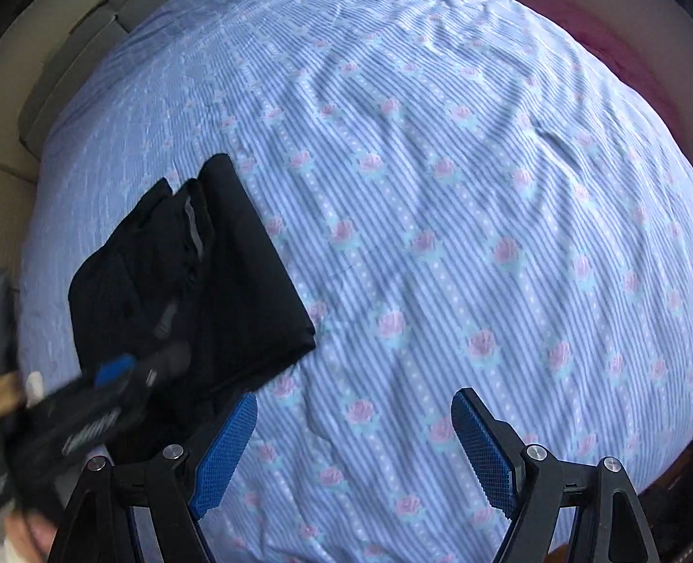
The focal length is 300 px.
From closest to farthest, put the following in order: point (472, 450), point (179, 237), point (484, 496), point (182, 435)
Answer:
point (472, 450) → point (484, 496) → point (182, 435) → point (179, 237)

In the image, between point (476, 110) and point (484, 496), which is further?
point (476, 110)

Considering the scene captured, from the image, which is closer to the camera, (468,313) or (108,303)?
(468,313)

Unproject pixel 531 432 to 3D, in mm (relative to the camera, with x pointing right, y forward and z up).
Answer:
(146, 176, -116)

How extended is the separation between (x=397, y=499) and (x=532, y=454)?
18.3cm

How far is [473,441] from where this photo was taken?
0.082m

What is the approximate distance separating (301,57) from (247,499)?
0.565 m

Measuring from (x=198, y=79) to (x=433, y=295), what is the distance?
0.566m

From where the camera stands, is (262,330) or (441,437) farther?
(262,330)

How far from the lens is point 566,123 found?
8.99 inches

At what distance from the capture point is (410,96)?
0.907 ft

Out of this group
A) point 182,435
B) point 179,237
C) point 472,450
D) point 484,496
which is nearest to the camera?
point 472,450

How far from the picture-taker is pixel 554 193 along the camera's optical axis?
21.5 centimetres

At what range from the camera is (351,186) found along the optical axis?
264 mm

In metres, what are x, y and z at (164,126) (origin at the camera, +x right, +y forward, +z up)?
(-0.317, 0.393, 0.279)

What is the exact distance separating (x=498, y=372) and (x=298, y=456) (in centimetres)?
18.1

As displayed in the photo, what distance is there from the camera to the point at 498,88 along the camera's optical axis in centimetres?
25.7

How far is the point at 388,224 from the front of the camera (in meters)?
0.247

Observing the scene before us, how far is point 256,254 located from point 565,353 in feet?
0.940

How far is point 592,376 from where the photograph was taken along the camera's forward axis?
172 mm

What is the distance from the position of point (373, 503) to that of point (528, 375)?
0.165 meters

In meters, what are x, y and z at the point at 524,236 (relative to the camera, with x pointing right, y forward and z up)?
(0.148, 0.214, 0.041)

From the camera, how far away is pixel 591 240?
197 millimetres
